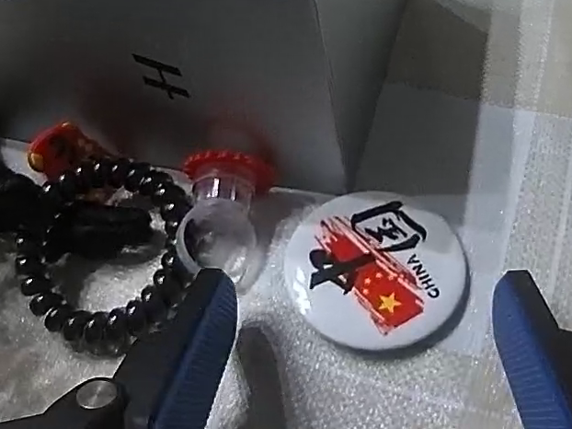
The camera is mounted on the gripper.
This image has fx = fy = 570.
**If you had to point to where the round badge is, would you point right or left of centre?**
right

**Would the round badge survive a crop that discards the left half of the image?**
yes

